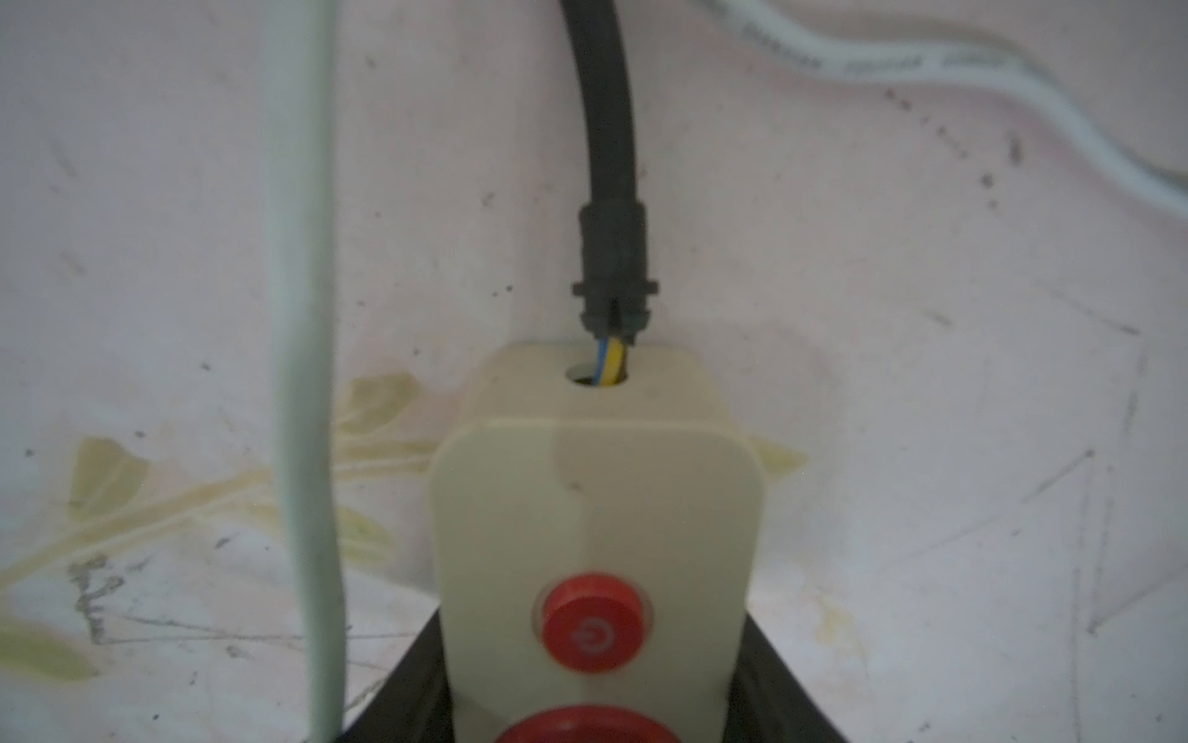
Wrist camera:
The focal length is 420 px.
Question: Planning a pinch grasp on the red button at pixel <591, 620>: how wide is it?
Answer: 1.6 cm

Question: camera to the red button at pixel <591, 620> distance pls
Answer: 6.6 cm

